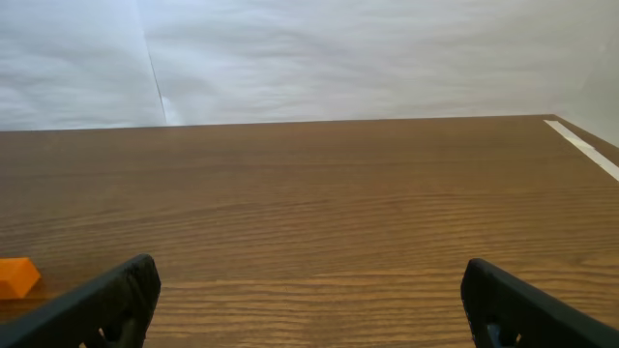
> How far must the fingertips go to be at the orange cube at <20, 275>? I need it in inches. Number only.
13.1
